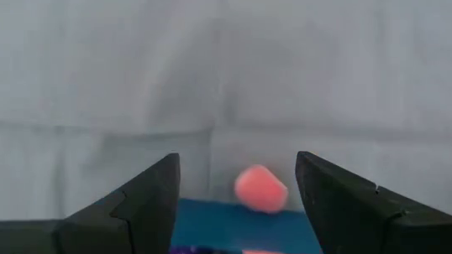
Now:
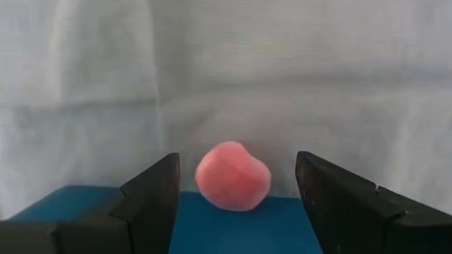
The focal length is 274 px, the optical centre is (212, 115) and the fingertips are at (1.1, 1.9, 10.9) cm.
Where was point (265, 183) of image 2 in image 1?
[281, 196]
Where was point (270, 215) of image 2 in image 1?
[283, 222]
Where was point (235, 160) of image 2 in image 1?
[263, 178]
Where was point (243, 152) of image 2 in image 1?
[267, 173]
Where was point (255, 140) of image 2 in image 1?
[275, 166]
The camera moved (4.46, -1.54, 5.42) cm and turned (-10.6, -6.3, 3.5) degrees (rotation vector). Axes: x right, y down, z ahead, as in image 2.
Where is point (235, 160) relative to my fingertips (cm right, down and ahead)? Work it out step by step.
Same point in image 1: (263, 178)
Lens distortion: small
Without the rotation = (263, 178) rotated by (10.6, 6.3, -3.5) degrees = (296, 123)
Parallax in x = 296 − 235 = 61 px
Pixels from centre = 296 − 212 = 84 px
Depth = (focal length × move right − pixels from centre × move ahead) ÷ parallax = (274 × 4.46 − 84 × 5.42) ÷ 61 = (1222.04 − 455.28) ÷ 61 = 766.76 ÷ 61 = 12.6 cm
Right of the camera = (x − centre x) × depth ÷ focal length = (235 − 212) × 12.6 ÷ 274 = 1.1 cm
Down from the camera = (y − centre y) × depth ÷ focal length = (160 − 115) × 12.6 ÷ 274 = 2.1 cm
From the fingertips = (right, down, depth) − fingertips = (1.1, 2.1, 12.6) − (1.1, 1.9, 10.9) = (0.0, 0.2, 1.7) cm
Would the fingertips close on that exact spot? maybe
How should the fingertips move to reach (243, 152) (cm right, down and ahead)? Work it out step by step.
Same point in image 1: (267, 173)
Lens distortion: small
Without the rotation = (267, 173) rotated by (10.6, 6.3, -3.5) degrees = (300, 118)
Parallax in x = 300 − 243 = 57 px
Pixels from centre = 300 − 212 = 88 px
Depth = (focal length × move right − pixels from centre × move ahead) ÷ parallax = (274 × 4.46 − 88 × 5.42) ÷ 57 = (1222.04 − 476.96) ÷ 57 = 745.08 ÷ 57 = 13.1 cm
Right of the camera = (x − centre x) × depth ÷ focal length = (243 − 212) × 13.1 ÷ 274 = 1.5 cm
Down from the camera = (y − centre y) × depth ÷ focal length = (152 − 115) × 13.1 ÷ 274 = 1.8 cm
From the fingertips = (right, down, depth) − fingertips = (1.5, 1.8, 13.1) − (1.1, 1.9, 10.9) = (0.4, -0.1, 2.2) cm
Would the fingertips close on that exact spot? no
